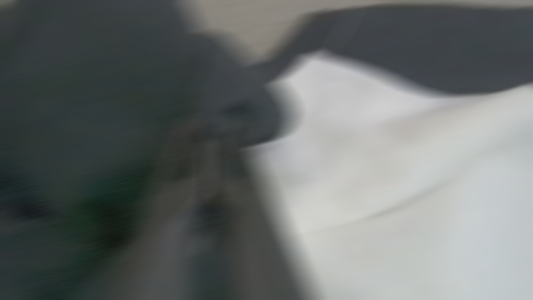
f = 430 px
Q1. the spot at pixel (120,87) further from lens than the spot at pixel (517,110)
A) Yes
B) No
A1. B)

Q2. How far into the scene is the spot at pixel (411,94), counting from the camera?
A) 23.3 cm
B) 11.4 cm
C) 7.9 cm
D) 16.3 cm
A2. A)

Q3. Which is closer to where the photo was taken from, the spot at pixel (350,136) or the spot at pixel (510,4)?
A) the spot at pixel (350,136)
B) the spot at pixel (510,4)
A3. A)

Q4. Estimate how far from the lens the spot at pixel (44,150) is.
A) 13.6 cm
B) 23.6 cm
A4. A)

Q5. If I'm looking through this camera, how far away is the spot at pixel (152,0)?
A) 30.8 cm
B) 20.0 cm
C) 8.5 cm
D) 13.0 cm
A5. D)

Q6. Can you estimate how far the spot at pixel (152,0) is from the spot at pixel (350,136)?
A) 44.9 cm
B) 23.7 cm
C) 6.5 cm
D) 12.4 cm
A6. D)

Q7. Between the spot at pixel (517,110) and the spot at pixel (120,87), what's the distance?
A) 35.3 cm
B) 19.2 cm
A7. B)

